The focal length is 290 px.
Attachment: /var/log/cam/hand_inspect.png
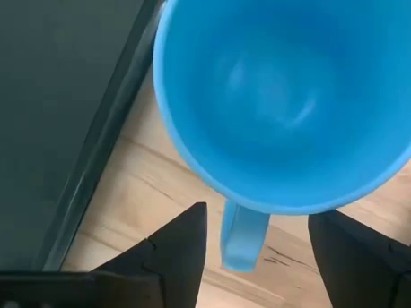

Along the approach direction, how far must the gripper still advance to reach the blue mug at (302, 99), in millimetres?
49mm

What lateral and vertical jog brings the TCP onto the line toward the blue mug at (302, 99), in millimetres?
24mm right, 35mm up

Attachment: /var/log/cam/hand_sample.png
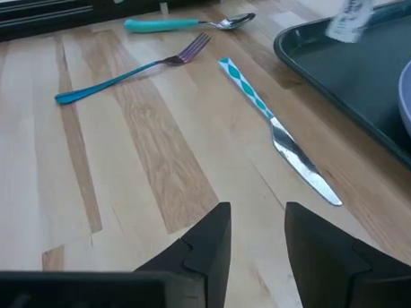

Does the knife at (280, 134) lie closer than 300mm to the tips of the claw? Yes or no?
Yes

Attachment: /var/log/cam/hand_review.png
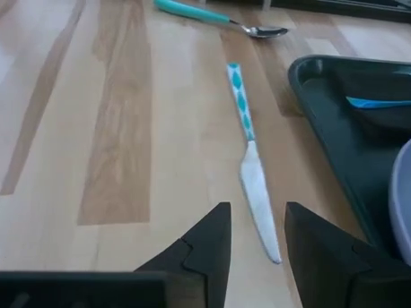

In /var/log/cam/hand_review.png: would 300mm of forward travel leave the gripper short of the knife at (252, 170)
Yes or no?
No

